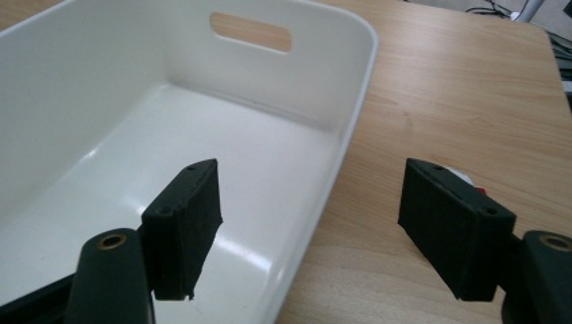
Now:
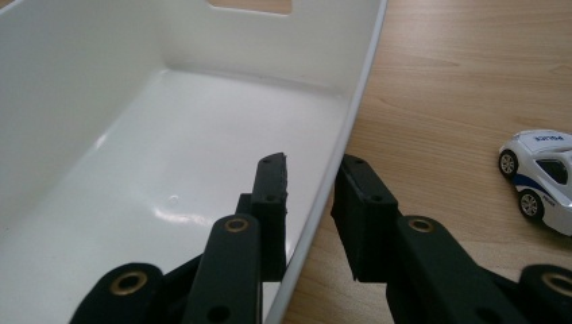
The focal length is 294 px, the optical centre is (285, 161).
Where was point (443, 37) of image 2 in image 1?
[391, 78]
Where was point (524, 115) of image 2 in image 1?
[438, 153]
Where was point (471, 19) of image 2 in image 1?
[418, 67]
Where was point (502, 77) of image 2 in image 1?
[430, 120]
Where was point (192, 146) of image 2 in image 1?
[154, 141]
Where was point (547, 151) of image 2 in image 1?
hidden
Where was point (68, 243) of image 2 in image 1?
[23, 211]
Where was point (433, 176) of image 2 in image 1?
[351, 193]
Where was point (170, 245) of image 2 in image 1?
[116, 223]
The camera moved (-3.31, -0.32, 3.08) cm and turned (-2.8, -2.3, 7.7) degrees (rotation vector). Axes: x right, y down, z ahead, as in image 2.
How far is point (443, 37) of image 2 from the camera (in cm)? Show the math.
Match in image 1: (391, 78)
Lens distortion: small
With the camera's turn undone = (391, 78) rotated by (2.8, 2.3, -7.7) degrees = (393, 46)
Parallax in x = 393 - 443 = -50 px
Pixels from centre = 393 - 285 = 108 px
Depth = (focal length * move right - pixels from centre * move ahead) / parallax = (294 * (-3.31) - 108 * 3.08) / (-50) = (-973.14 - 332.64) / (-50) = -1305.78 / (-50) = 26.1 cm
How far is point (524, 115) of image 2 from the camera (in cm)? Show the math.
Match in image 1: (438, 153)
Lens distortion: small
With the camera's turn undone = (438, 153) rotated by (2.8, 2.3, -7.7) degrees = (450, 116)
Parallax in x = 450 - 524 = -74 px
Pixels from centre = 450 - 285 = 165 px
Depth = (focal length * move right - pixels from centre * move ahead) / parallax = (294 * (-3.31) - 165 * 3.08) / (-74) = (-973.14 - 508.2) / (-74) = -1481.34 / (-74) = 20.0 cm
